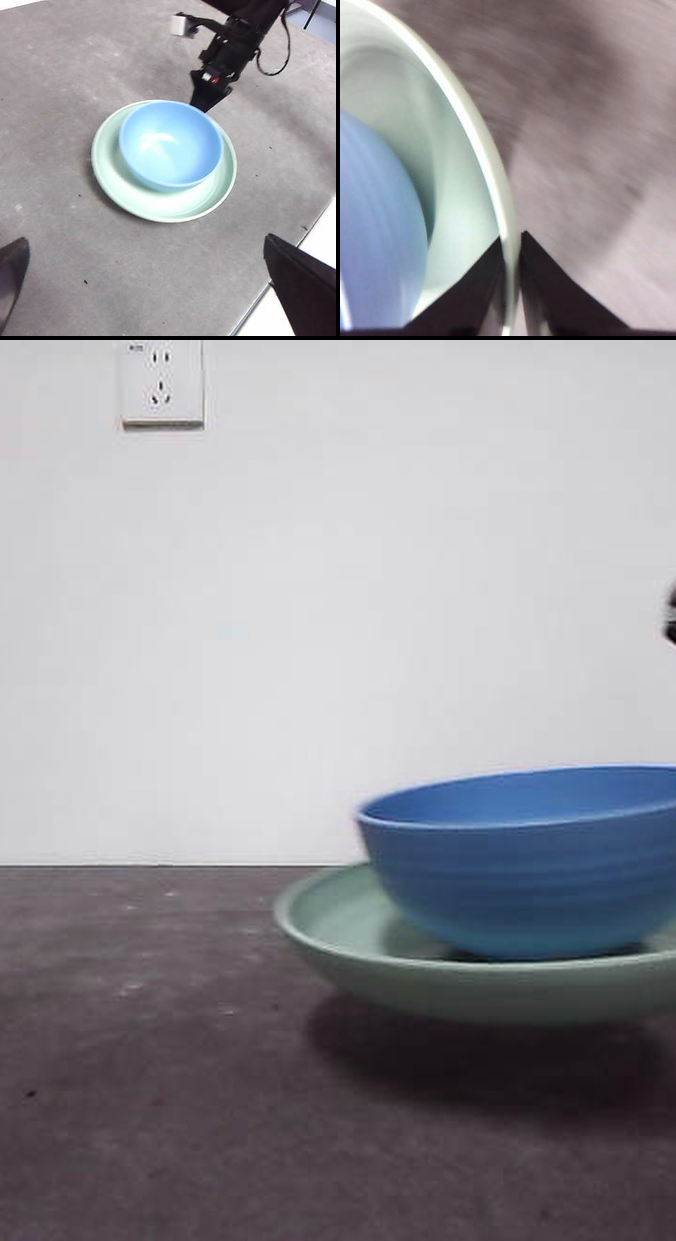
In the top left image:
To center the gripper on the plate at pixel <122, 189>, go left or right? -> Left.
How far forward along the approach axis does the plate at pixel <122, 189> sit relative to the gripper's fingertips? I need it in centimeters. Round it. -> Approximately 30 cm.
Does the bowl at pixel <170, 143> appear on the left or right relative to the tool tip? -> Right.
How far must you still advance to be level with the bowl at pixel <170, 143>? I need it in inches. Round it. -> Approximately 16 in.
